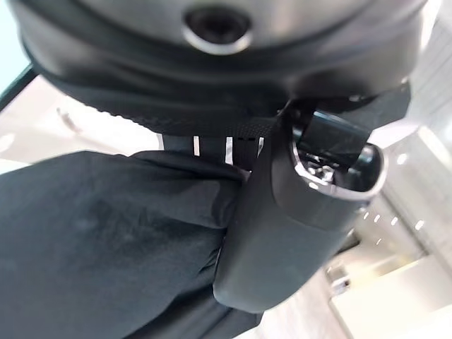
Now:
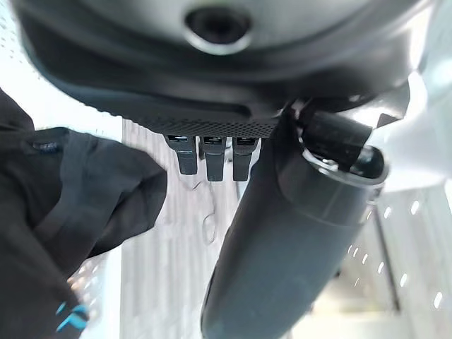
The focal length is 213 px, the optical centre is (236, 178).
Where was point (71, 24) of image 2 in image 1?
on the gripper
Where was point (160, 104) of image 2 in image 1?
on the gripper
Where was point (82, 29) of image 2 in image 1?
on the gripper
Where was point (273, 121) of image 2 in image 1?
on the gripper
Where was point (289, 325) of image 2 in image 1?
on the gripper
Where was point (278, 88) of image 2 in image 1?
on the gripper
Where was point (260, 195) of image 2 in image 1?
on the gripper
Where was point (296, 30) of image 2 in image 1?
on the gripper
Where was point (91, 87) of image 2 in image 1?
on the gripper
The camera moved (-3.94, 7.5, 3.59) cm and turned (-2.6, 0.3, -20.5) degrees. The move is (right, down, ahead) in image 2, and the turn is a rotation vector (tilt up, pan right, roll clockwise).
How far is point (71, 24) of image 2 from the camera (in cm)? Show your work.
In image 1: it moves with the camera, so can't triangulate
Depth by eye ≈ 4.1 cm
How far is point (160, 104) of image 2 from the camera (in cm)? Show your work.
In image 1: it moves with the camera, so can't triangulate
Depth by eye ≈ 5.6 cm
